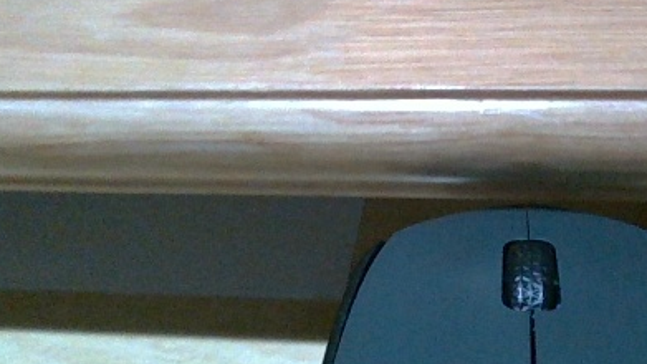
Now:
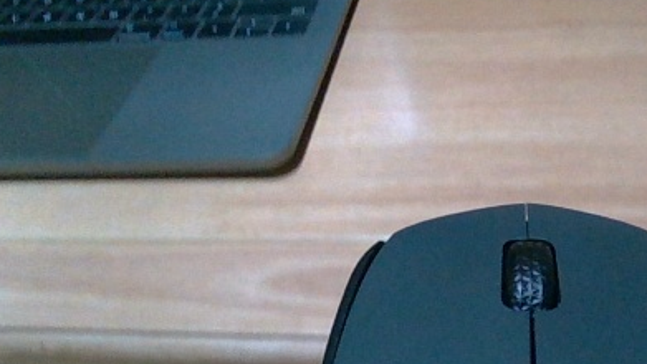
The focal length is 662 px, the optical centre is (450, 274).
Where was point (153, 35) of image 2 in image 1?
out of view
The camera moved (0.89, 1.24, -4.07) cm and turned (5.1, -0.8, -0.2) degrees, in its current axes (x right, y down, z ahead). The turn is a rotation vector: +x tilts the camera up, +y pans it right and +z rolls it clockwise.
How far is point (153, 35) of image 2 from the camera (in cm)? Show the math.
Same point in image 1: out of view, so can't triangulate
Depth ≈ 32.9 cm
